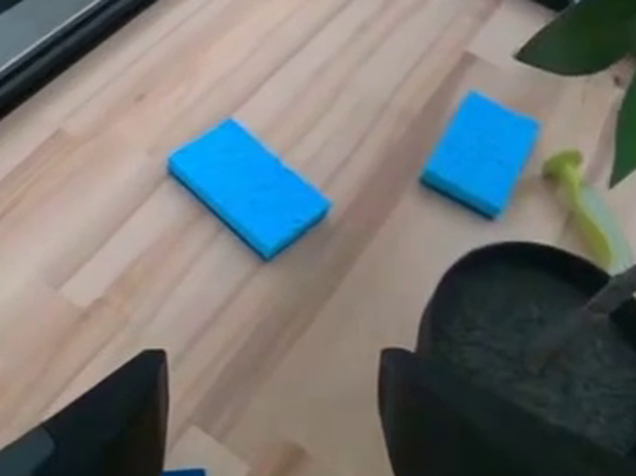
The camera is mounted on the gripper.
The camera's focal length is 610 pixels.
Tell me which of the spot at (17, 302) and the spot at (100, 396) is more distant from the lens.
spot at (17, 302)
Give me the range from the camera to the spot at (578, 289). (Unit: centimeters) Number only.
34.1
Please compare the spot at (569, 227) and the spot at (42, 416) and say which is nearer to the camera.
spot at (42, 416)
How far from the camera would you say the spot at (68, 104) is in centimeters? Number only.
44.8
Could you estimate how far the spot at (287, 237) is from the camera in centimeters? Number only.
40.8
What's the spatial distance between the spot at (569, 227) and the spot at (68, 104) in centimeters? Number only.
38.9
